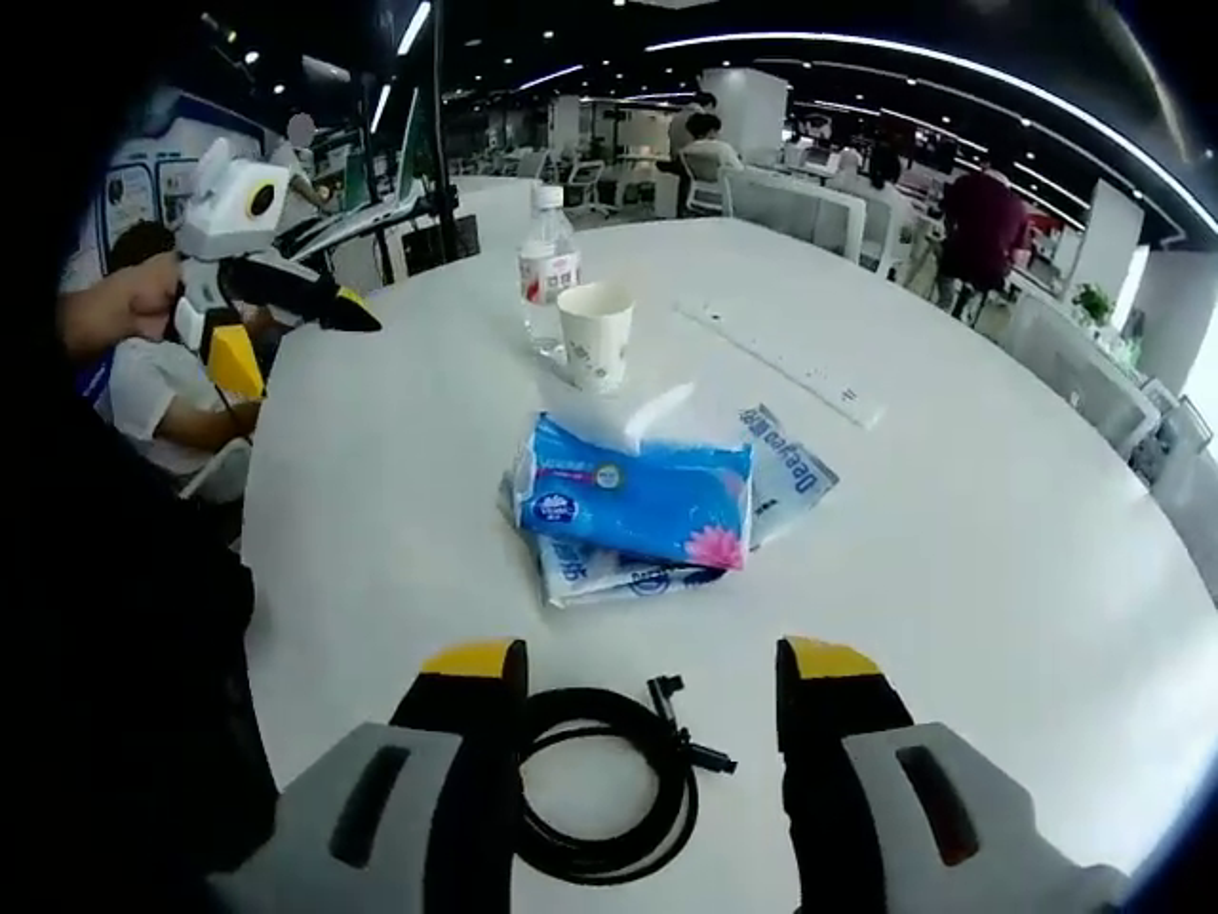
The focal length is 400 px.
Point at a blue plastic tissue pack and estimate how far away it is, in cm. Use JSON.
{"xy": [667, 503], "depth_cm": 23.4}
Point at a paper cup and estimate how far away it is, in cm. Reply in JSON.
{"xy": [602, 351], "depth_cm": 35.2}
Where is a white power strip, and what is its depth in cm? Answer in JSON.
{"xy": [802, 370], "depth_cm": 43.2}
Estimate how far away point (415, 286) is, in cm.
62.0
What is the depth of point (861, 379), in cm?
43.1
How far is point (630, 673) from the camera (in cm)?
21.2
